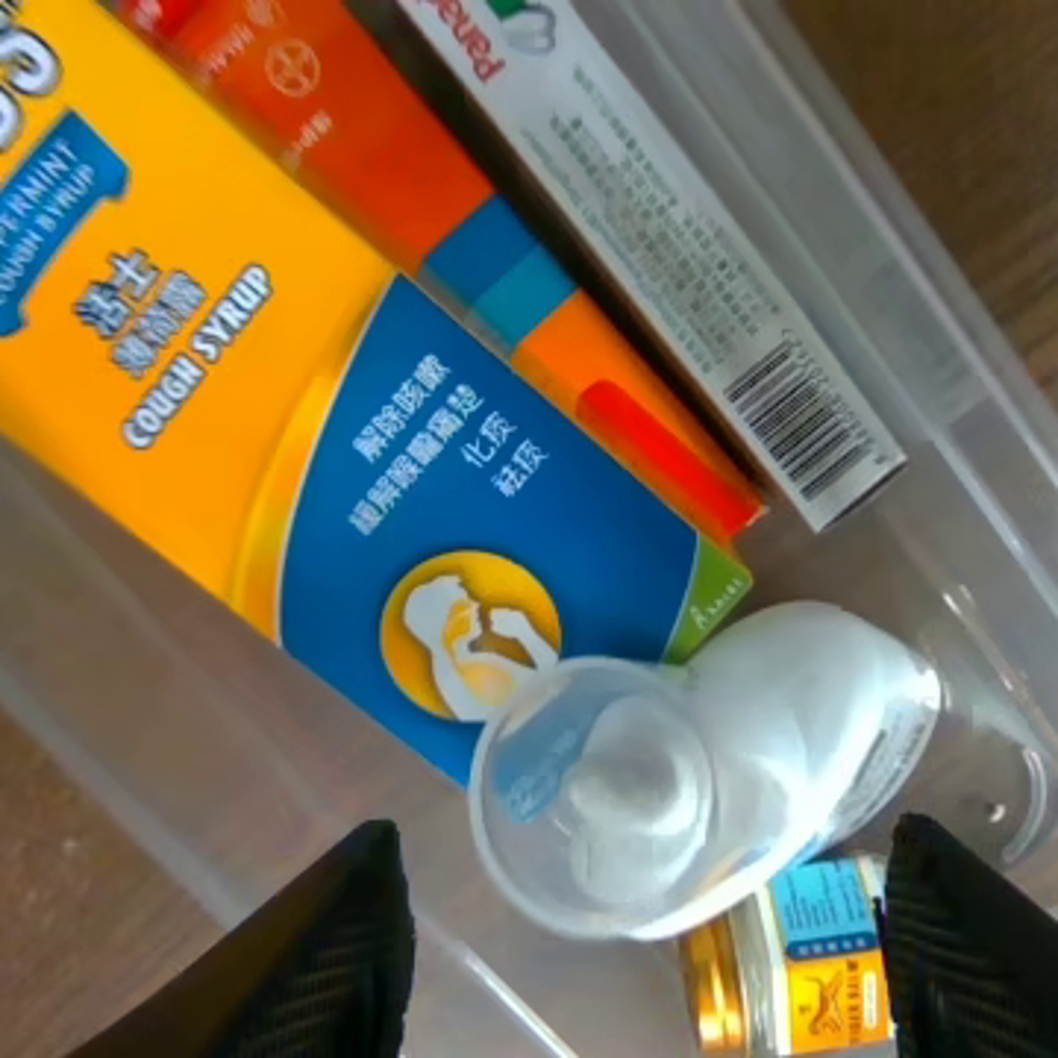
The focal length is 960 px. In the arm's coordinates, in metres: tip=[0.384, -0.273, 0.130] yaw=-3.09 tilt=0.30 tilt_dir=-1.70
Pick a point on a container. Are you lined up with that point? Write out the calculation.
Container: at (988, 559)
Where the gripper would land: (634, 748)
Error right in the picture ≈ 0.092 m
Error up in the picture ≈ 0.004 m
Picture right, in the arm's axes = (cos(yaw), sin(yaw)) = (cos(-3.09), sin(-3.09)) = (-0.999, -0.052)
Picture up, in the arm's axes = (-sin(yaw), cos(yaw)) = (0.052, -0.999)
Move = error right * picture right + error up * picture up = 0.092 * (-0.999, -0.052) + 0.004 * (0.052, -0.999) = (-0.092, -0.009) m
New position = tip + move = (0.384, -0.273) + (-0.092, -0.009) = (0.292, -0.282) m
Length of the move = sqrt((-0.092)^2 + (-0.009)^2) = 0.092 m
Lined up (within 0.02 m)? 0.092 >= 0.02, so no
